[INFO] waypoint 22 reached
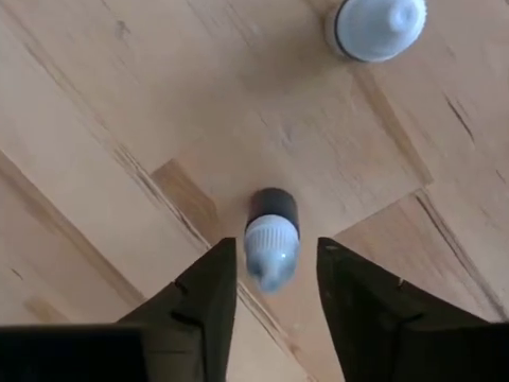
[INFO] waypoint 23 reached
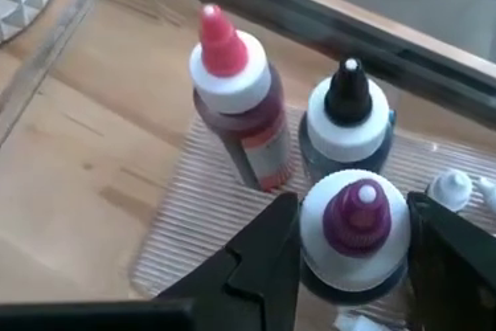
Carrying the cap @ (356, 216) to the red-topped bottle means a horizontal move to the left in the frame.
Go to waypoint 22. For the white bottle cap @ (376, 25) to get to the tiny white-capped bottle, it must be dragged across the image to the left.
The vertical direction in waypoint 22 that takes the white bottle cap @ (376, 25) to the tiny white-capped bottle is down.
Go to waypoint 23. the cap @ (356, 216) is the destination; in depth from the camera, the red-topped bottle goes closer
